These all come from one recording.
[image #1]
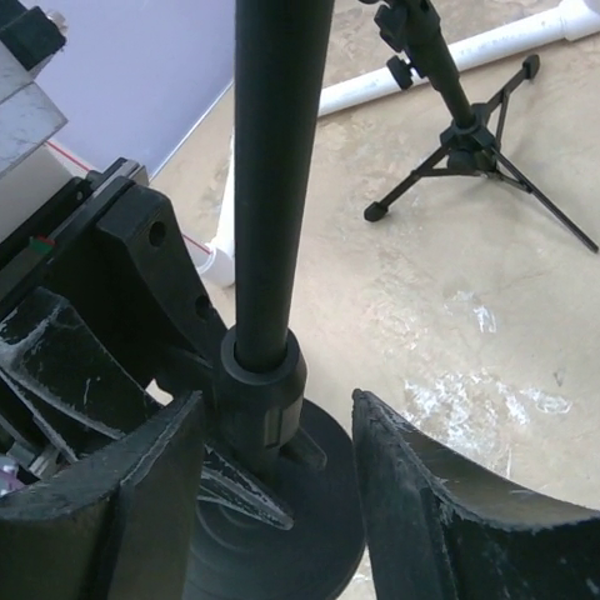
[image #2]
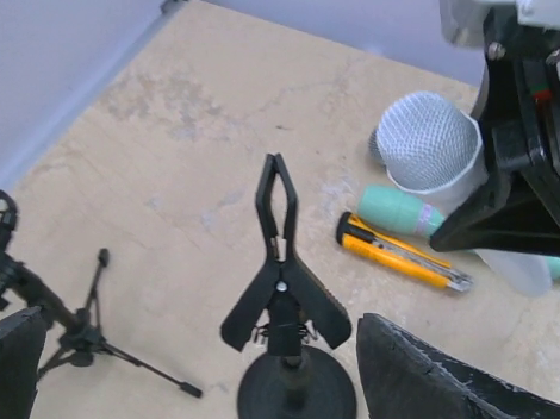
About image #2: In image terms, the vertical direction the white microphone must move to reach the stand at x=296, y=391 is down.
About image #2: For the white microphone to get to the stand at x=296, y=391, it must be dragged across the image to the left.
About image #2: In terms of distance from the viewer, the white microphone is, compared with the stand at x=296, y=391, closer.
